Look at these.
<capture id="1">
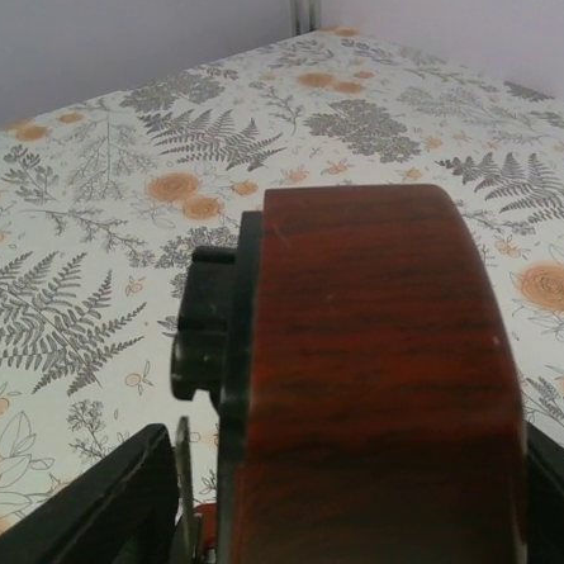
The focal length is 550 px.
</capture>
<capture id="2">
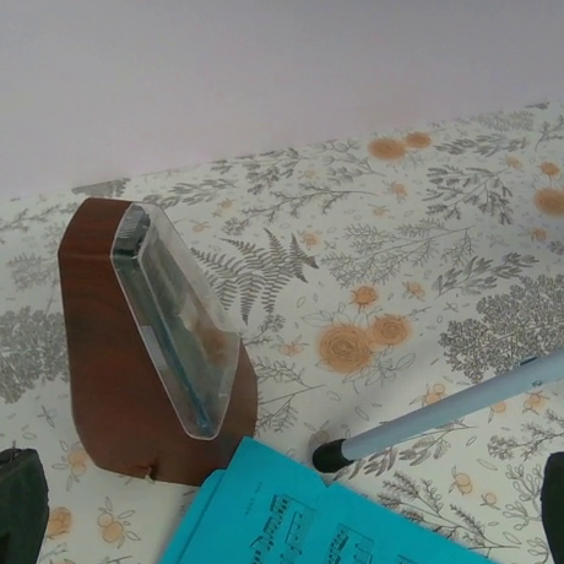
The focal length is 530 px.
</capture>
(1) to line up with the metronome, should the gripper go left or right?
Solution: Left.
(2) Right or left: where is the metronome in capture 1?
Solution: Right.
